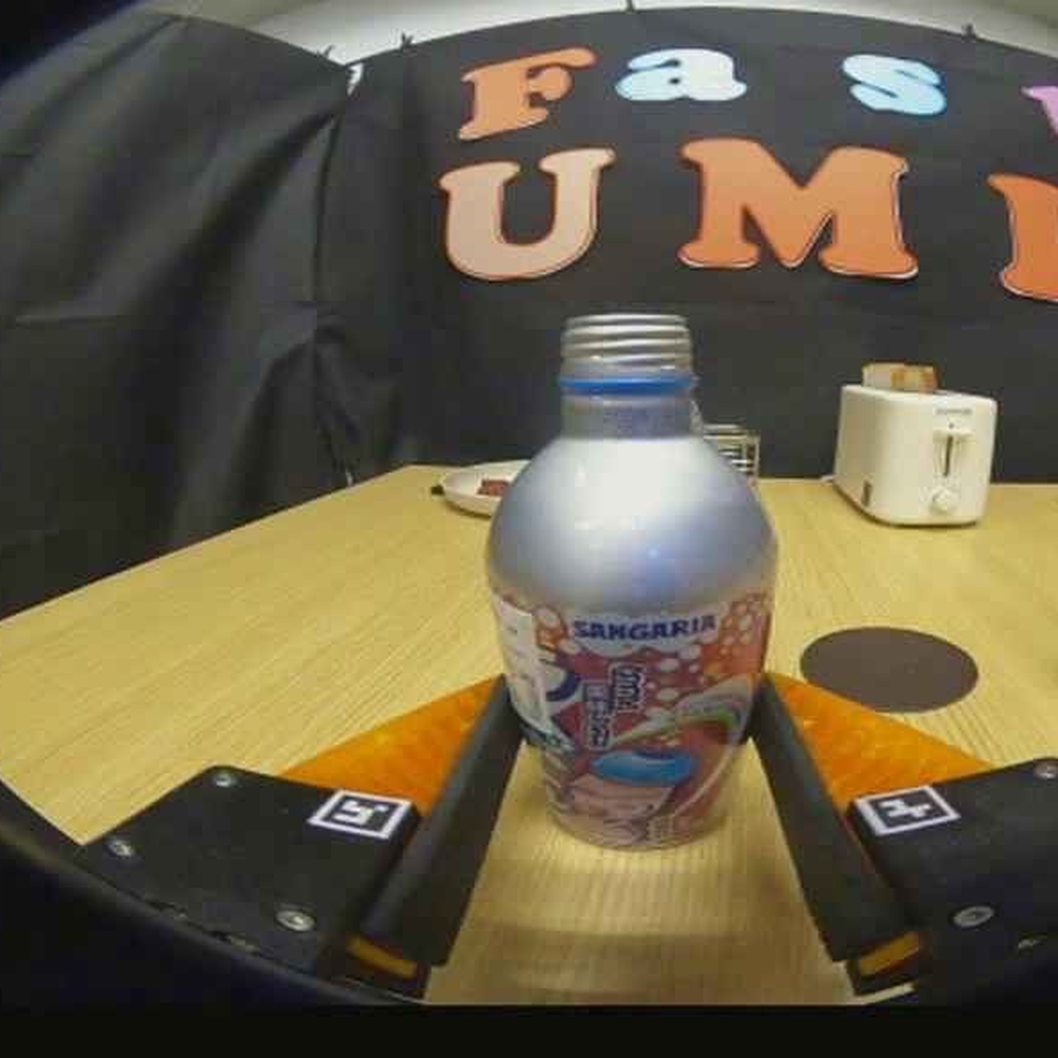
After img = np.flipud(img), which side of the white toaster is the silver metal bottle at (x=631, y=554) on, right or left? left
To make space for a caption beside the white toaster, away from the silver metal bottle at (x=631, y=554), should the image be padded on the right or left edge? right
